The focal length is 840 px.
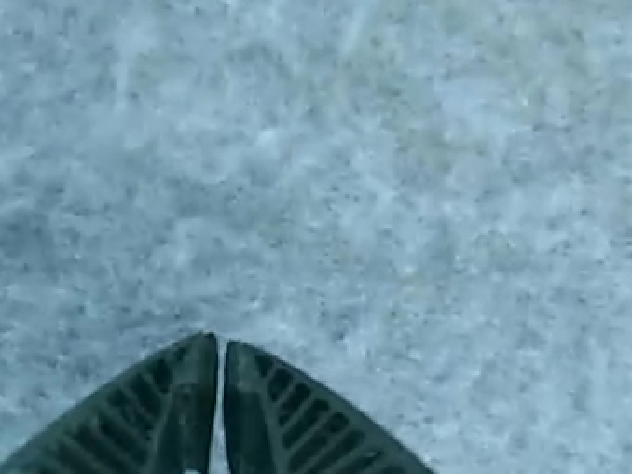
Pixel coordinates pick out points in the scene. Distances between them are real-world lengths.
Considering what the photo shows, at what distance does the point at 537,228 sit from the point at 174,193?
0.061 m

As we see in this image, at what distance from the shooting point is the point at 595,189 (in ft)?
0.467

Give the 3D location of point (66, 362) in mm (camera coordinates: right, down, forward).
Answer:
(-40, 20, 135)

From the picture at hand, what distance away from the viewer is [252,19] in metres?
0.140

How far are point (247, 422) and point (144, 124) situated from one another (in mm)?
54

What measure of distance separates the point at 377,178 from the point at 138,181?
0.130 ft

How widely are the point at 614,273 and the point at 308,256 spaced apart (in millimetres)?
51

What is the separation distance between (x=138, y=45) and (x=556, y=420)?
9.2cm

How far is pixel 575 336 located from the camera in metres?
0.141

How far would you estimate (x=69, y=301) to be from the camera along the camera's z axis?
13.5 centimetres

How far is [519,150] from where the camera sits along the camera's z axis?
14.2cm

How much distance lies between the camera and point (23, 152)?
0.136 m

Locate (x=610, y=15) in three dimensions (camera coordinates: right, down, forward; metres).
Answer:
(0.050, -0.038, 0.145)

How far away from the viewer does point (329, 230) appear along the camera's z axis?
0.139 metres

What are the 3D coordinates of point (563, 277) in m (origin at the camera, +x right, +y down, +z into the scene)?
(0.041, 0.007, 0.141)

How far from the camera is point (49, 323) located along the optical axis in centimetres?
13.5

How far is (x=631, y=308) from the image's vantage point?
0.142 metres

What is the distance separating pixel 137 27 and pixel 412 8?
47 millimetres
